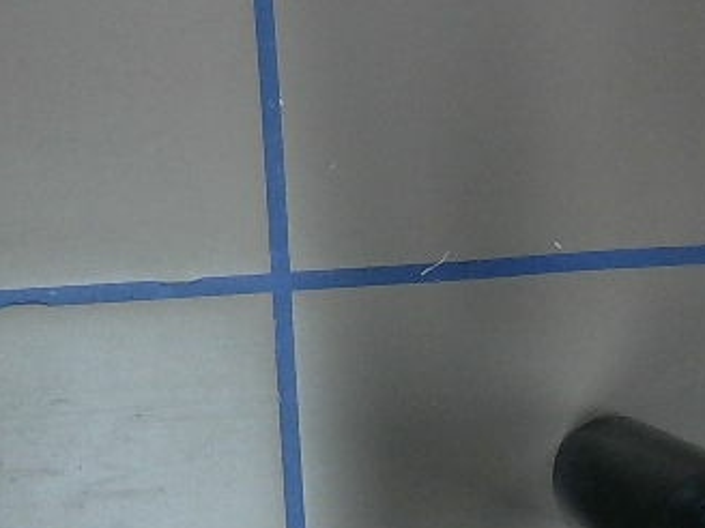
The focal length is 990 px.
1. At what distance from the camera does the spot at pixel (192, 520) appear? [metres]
Approximately 0.513 metres.
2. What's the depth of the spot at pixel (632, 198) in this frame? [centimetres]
Approximately 52.0 centimetres.
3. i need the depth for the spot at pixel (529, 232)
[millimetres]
Approximately 518 millimetres.
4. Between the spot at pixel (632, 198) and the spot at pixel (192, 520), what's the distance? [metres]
Approximately 0.283 metres.
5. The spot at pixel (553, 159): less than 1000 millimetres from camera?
Yes.
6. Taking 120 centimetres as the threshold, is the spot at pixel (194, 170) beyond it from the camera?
No.
